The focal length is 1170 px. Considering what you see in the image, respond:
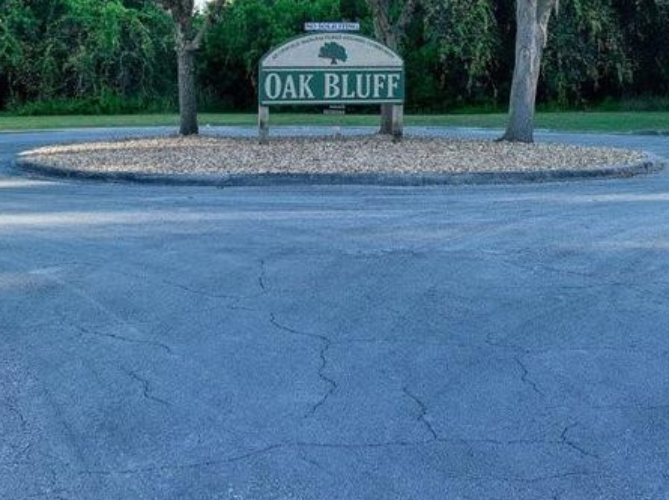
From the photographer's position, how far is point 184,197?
1541cm

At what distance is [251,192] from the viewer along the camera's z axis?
52.5 ft

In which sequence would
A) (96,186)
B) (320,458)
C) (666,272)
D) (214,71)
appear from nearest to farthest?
1. (320,458)
2. (666,272)
3. (96,186)
4. (214,71)

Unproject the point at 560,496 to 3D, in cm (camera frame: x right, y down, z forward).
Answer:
(90, 98, 477)

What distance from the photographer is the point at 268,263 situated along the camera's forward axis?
10.1 m

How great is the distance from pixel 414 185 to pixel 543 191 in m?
1.91

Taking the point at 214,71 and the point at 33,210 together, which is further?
the point at 214,71

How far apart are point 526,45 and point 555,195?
27.8 feet

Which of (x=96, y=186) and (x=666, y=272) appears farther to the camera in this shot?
(x=96, y=186)

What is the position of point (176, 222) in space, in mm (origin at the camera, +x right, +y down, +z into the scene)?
(-1711, -298, 12669)

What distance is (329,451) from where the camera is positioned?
532 centimetres

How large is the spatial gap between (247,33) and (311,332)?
130ft

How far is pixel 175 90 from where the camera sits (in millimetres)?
47686

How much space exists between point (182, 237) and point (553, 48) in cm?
3315

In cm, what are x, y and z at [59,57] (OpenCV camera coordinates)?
(-1123, -785, 4721)

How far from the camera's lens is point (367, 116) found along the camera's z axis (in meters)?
43.1

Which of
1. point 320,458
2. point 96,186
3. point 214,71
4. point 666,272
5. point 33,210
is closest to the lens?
point 320,458

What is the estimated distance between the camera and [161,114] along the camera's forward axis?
4338 centimetres

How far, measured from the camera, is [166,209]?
13959mm

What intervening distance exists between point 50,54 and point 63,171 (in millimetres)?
29926

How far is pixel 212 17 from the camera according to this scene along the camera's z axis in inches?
1486

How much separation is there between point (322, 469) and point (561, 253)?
593 centimetres
